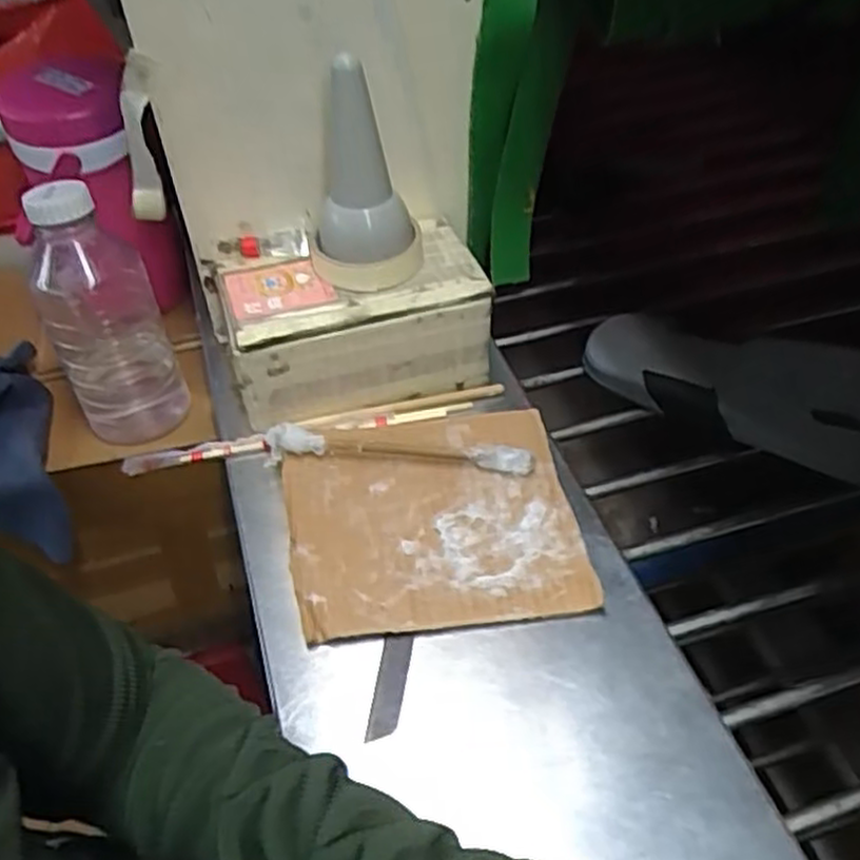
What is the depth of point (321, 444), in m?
0.547
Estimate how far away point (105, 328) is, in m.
0.628
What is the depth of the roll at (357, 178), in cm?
55.3
